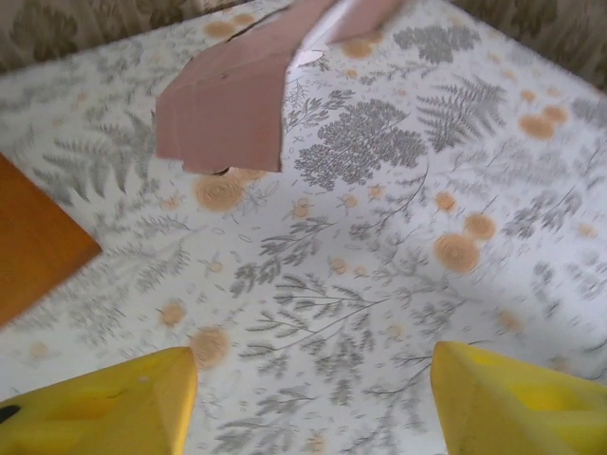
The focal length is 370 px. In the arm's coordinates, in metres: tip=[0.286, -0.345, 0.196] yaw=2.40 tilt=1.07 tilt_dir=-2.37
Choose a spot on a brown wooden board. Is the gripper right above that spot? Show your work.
Brown wooden board: pixel (45, 246)
Where the gripper would land: (288, 439)
Offset right in the image ≈ -0.188 m
Offset up in the image ≈ 0.125 m
Image right, in the arm's axes = (cos(yaw), sin(yaw)) = (cos(2.40), sin(2.40)) = (-0.737, 0.675)
Image up, in the arm's axes = (-sin(yaw), cos(yaw)) = (-0.675, -0.737)
Move = offset right * image right + offset up * image up = -0.188 * (-0.737, 0.675) + 0.125 * (-0.675, -0.737) = (0.054, -0.219) m
New position = tip + move = (0.286, -0.345) + (0.054, -0.219) = (0.340, -0.564) m
Length of the move = sqrt(0.054^2 + (-0.219)^2) = 0.226 m
Lined up (within 0.02 m)? 0.226 >= 0.02, so no
